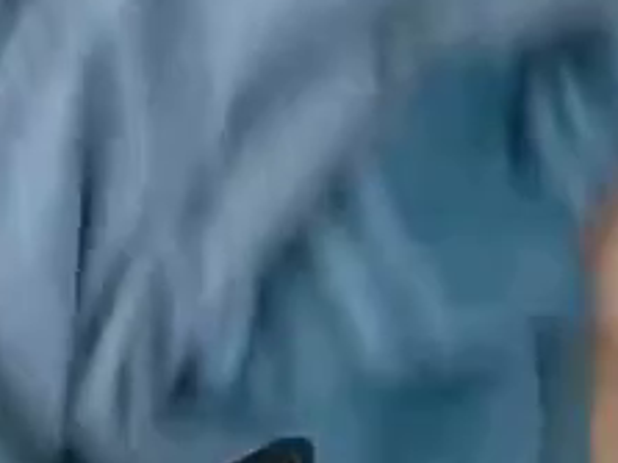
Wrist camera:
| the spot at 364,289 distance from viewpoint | 25.1 centimetres |
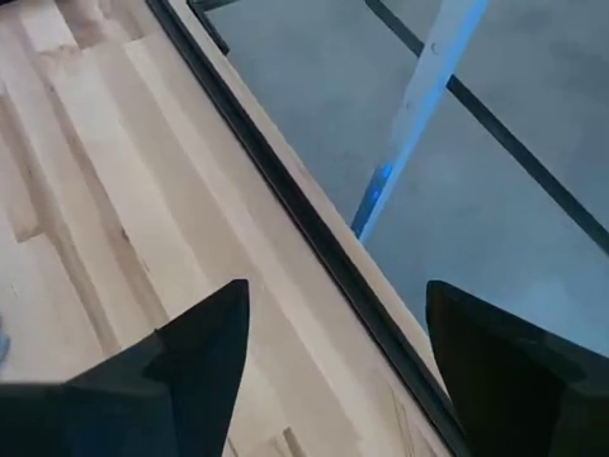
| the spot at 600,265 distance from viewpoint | 135.3 centimetres |
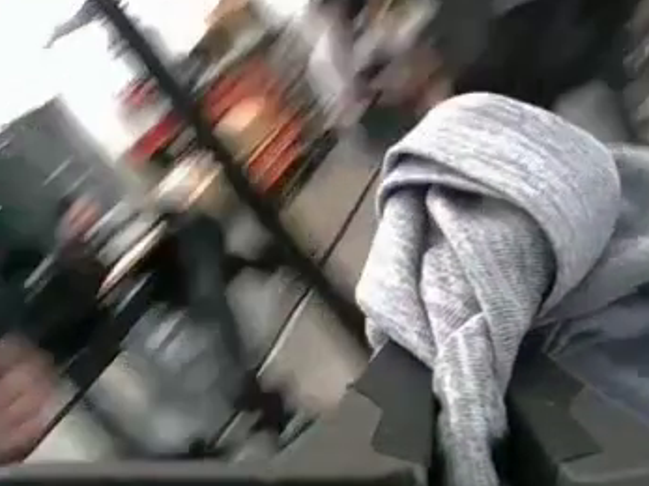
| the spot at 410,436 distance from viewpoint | 6.2 centimetres |
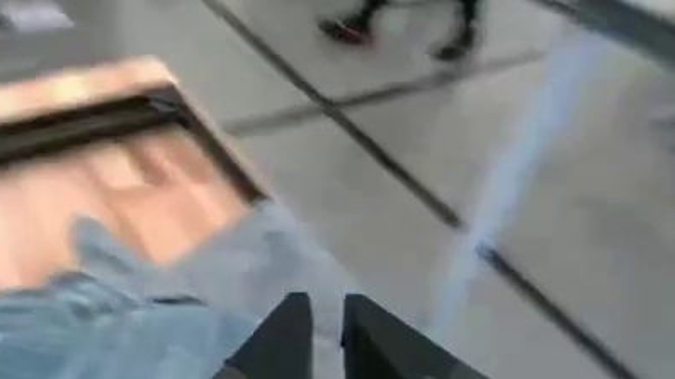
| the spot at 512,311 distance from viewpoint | 179.2 centimetres |
